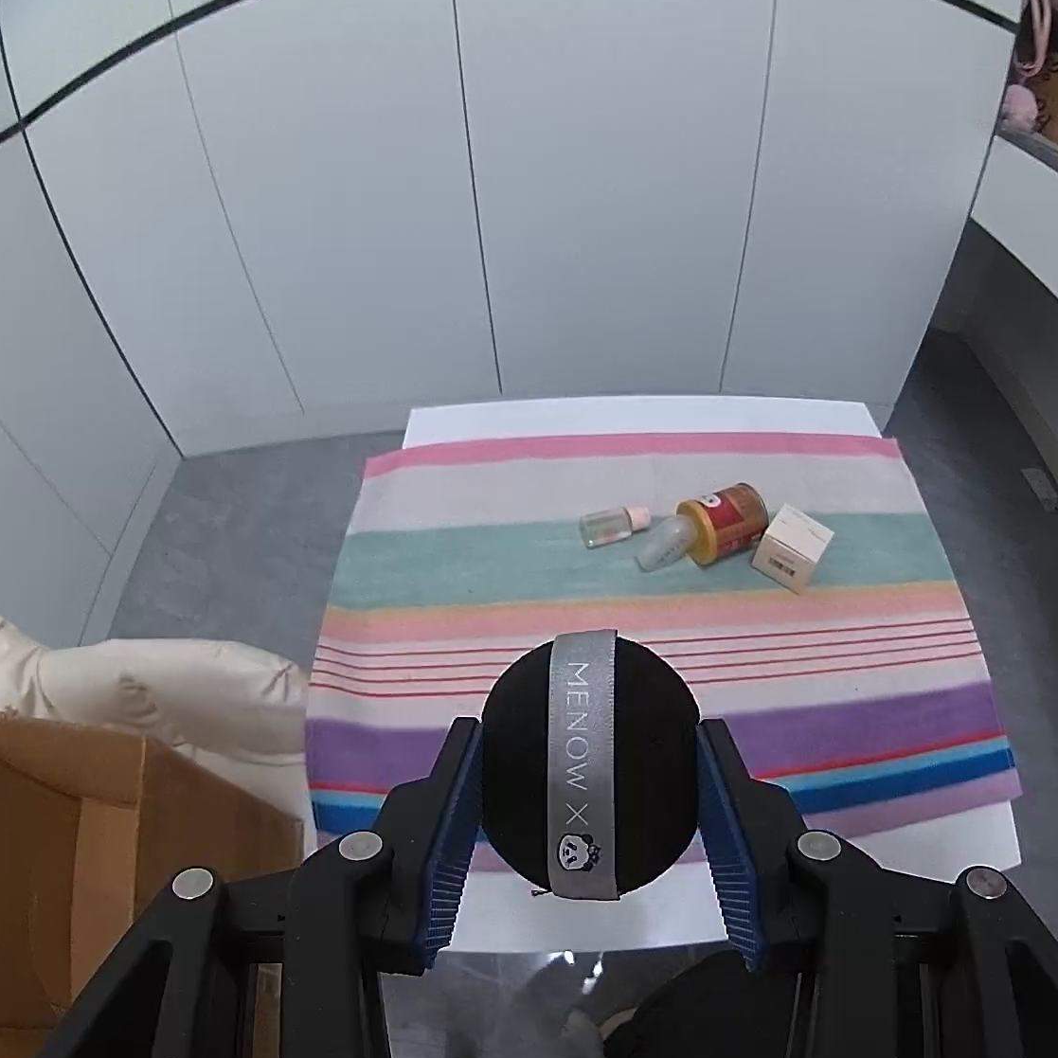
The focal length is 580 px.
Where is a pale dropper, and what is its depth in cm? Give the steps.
Position in the image: (665, 544)
Edge pixels: (649, 572), (684, 515)
Span in the image = √((684 − 649)² + (572 − 515)²) = 67 px
Physical span ≈ 5.7 cm
Distance = focal length × physical span / span in the image = 580 × 5.7 / 67 = 49.3 cm
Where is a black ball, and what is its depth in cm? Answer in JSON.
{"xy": [522, 764], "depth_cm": 11.3}
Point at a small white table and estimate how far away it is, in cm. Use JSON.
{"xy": [644, 905], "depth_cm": 36.0}
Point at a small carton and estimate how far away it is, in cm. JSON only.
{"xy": [793, 546], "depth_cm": 45.3}
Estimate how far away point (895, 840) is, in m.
0.371
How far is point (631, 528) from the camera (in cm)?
51.0
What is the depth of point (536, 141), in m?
0.713
